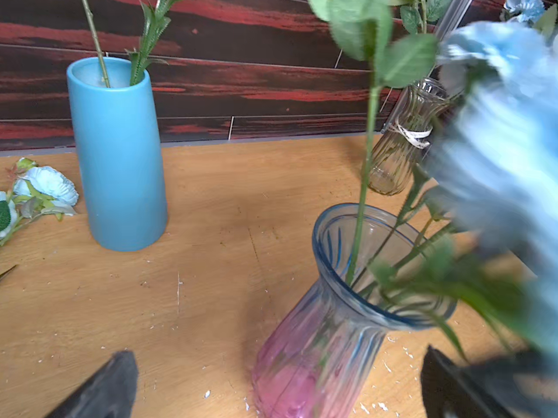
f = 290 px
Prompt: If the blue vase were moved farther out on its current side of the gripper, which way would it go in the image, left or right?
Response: left

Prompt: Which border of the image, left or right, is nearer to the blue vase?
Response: left

